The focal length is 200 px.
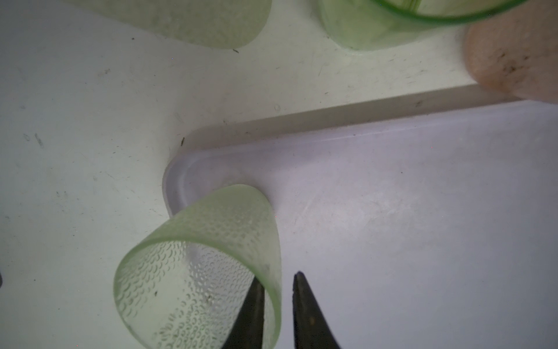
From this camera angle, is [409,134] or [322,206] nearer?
[409,134]

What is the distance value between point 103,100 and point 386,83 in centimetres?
19.6

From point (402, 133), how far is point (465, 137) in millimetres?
38

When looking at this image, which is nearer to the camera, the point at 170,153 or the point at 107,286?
the point at 170,153

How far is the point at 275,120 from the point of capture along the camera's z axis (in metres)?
0.14

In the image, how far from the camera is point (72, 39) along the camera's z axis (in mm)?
133

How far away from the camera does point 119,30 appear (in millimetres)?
129

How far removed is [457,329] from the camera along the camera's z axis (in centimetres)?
17.0

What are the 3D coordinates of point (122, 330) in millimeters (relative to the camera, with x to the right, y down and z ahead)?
(-176, 169, 221)

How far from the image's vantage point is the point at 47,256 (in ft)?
0.65

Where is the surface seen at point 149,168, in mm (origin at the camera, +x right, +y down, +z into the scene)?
(-103, -1, 156)

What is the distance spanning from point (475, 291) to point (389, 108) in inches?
6.21

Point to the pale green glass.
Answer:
(211, 241)

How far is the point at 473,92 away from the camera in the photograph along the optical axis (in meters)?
0.12

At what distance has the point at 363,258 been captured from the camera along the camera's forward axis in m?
0.16

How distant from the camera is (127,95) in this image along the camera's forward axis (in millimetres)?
141

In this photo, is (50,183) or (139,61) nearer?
(139,61)

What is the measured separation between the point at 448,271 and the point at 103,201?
29.0 cm
